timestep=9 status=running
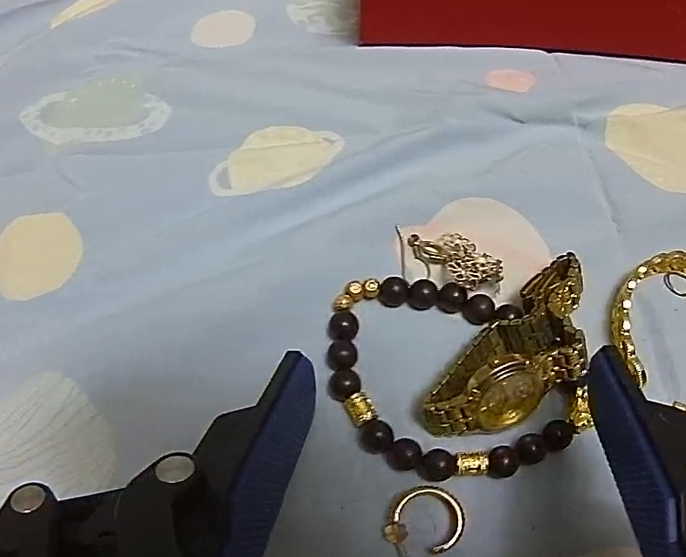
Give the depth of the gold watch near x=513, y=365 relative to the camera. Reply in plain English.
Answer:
Somewhere near 12.2 cm.
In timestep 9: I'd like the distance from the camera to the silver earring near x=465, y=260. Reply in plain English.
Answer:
It's 15.3 cm away.
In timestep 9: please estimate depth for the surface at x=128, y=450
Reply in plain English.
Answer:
I'd estimate 13.0 cm.
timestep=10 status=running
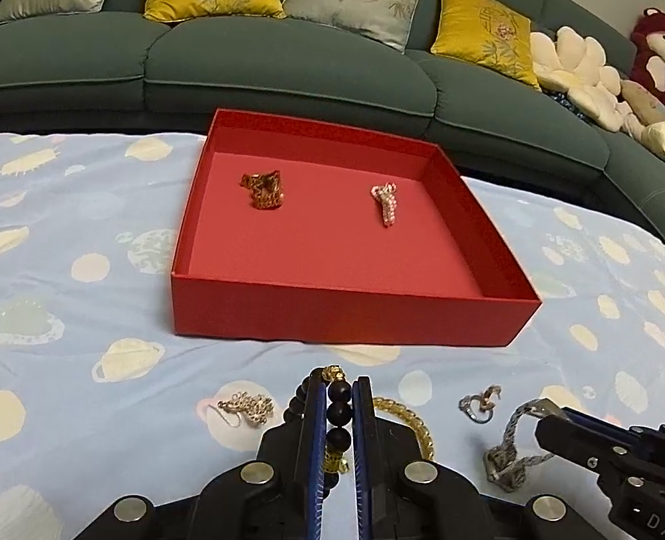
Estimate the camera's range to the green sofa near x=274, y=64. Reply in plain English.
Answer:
I'd say 84.9 cm.
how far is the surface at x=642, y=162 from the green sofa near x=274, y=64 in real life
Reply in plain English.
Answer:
Roughly 120.4 cm.
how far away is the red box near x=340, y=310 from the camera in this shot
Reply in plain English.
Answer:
Its depth is about 23.7 cm.
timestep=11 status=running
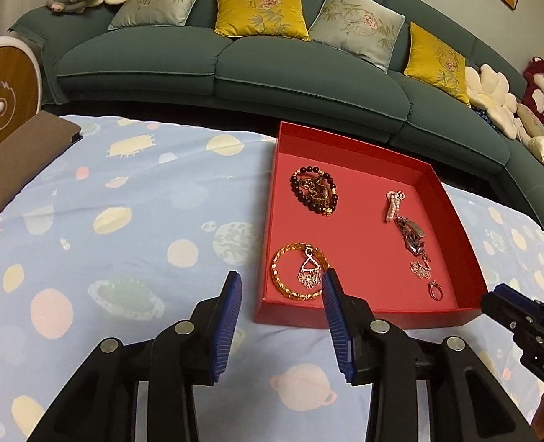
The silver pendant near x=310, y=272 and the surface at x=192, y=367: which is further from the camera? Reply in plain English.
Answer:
The silver pendant near x=310, y=272 sits farther back.
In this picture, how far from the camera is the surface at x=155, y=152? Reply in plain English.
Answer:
Looks like 30.6 cm.
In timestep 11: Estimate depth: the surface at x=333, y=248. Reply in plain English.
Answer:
The camera is 26.6 cm from the surface at x=333, y=248.
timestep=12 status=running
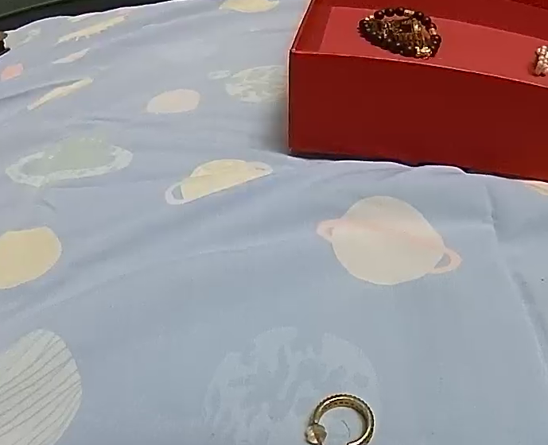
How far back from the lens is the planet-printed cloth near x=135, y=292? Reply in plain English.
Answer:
About 16.7 cm.
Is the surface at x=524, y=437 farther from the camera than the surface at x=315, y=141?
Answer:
no
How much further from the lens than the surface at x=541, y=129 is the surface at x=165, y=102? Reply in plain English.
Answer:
About 8.3 cm.
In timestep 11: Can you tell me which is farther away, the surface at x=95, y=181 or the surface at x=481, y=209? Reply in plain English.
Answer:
Farther: the surface at x=481, y=209
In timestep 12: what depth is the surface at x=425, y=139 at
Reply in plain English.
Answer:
Maybe 20.7 cm.
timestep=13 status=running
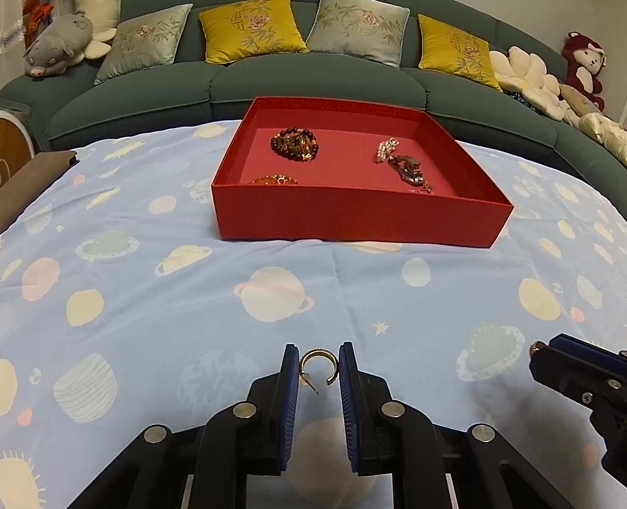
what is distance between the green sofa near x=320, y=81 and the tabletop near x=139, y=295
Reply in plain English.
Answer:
Looks like 86.7 cm.
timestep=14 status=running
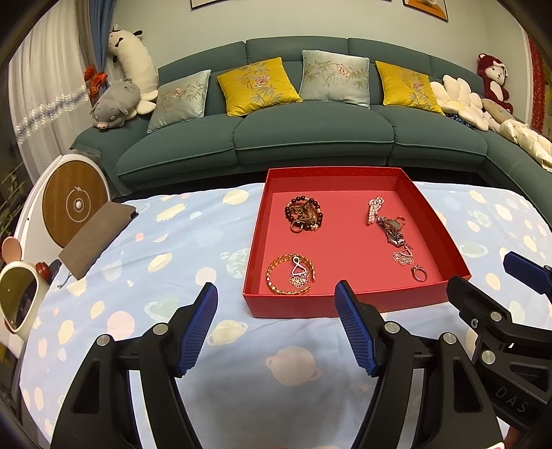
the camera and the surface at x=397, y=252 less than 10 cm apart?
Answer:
no
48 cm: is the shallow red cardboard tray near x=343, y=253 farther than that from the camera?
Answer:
no
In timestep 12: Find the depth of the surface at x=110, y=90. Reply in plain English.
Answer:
29.1 cm or so.
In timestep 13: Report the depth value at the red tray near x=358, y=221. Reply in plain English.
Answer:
I'd estimate 21.8 cm.
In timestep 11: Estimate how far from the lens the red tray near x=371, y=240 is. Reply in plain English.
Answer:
I'd estimate 28.4 cm.
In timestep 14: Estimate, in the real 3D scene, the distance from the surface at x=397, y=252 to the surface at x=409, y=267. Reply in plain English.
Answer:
I get 2.7 cm.
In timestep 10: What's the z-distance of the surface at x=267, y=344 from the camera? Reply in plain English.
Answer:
Looks like 24.8 cm.
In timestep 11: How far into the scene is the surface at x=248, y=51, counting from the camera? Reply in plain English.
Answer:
About 75.9 cm.
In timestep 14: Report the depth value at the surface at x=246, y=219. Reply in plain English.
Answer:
Somewhere near 34.0 cm.
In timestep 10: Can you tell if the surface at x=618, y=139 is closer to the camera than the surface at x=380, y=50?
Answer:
no
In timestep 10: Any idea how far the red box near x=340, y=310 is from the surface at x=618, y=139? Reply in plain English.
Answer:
They're about 151.8 cm apart.
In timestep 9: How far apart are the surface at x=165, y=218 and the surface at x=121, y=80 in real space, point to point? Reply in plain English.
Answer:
I get 8.1 cm.
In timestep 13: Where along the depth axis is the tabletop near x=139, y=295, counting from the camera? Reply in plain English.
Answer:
Roughly 18.2 cm.
